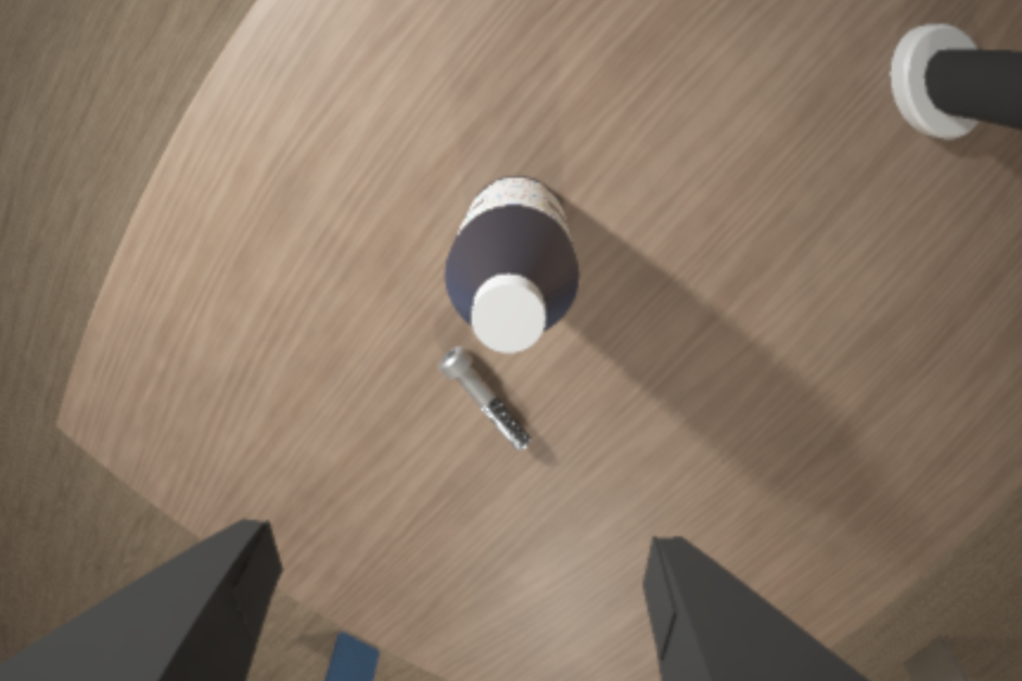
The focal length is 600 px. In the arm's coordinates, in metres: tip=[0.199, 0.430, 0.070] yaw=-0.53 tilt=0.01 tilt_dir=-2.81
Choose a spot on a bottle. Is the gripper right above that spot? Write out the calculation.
Bottle: pixel (518, 255)
Spot straight below the gripper: (495, 296)
Error right in the picture ~ 0.008 m
Error up in the picture ~ 0.010 m
Picture right, in the arm's axes = (cos(yaw), sin(yaw)) = (cos(-0.53), sin(-0.53)) = (0.863, -0.506)
Picture up, in the arm's axes = (-sin(yaw), cos(yaw)) = (0.506, 0.863)
Move = error right * picture right + error up * picture up = 0.008 * (0.863, -0.506) + 0.010 * (0.506, 0.863) = (0.012, 0.005) m
Target = tip + move = (0.199, 0.430) + (0.012, 0.005) = (0.211, 0.435) m
Distance to move = sqrt(0.012**2 + 0.005**2) = 0.013 m
Lined up (within 0.02 m)? 0.013 < 0.02, so yes
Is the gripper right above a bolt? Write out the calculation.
Bolt: pixel (484, 395)
Spot straight below the gripper: (495, 296)
Error right in the picture ~ -0.015 m
Error up in the picture ~ -0.137 m
Picture right, in the arm's axes = (cos(yaw), sin(yaw)) = (cos(-0.53), sin(-0.53)) = (0.863, -0.506)
Picture up, in the arm's axes = (-sin(yaw), cos(yaw)) = (0.506, 0.863)
Move = error right * picture right + error up * picture up = -0.015 * (0.863, -0.506) + (-0.137) * (0.506, 0.863) = (-0.082, -0.111) m
Target = tip + move = (0.199, 0.430) + (-0.082, -0.111) = (0.117, 0.319) m
Distance to move = sqrt((-0.082)**2 + (-0.111)**2) = 0.138 m
Lined up (within 0.02 m)? 0.138 >= 0.02, so no
